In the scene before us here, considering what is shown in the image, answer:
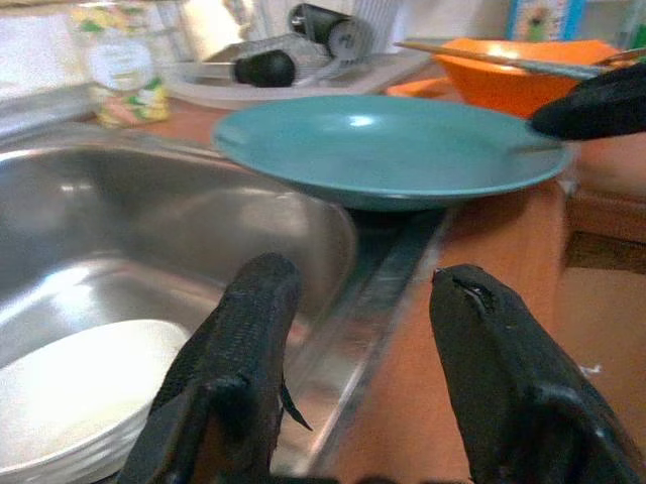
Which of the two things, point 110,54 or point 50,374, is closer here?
point 50,374

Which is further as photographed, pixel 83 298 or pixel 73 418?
pixel 83 298

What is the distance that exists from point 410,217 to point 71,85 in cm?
47.4

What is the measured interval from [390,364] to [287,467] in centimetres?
5.9

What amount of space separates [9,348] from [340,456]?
36.6 cm

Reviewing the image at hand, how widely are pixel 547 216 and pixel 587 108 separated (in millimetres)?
68

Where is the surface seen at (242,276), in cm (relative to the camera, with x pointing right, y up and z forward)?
(-1.8, -0.7, 8.6)

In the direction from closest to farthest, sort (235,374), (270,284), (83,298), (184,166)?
(235,374) < (270,284) < (184,166) < (83,298)

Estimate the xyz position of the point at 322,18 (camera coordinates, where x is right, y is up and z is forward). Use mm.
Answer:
(-8, 354, 633)

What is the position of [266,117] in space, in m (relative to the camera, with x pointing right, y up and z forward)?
(-0.046, 0.097, 0.311)

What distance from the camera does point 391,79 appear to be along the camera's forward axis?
1.821 ft

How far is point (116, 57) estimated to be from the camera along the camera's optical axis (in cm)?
40.9

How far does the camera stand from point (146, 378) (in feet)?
1.087

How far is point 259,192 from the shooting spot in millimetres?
332

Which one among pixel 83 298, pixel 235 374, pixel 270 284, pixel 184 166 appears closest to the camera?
pixel 235 374

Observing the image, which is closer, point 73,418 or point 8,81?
point 73,418

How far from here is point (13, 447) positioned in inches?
10.81

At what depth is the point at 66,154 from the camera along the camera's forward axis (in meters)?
0.389

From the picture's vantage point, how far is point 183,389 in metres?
0.062

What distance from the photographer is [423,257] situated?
0.220 meters

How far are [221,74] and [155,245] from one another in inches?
9.20

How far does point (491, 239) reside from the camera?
24.0 cm

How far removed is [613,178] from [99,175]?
45.4 cm
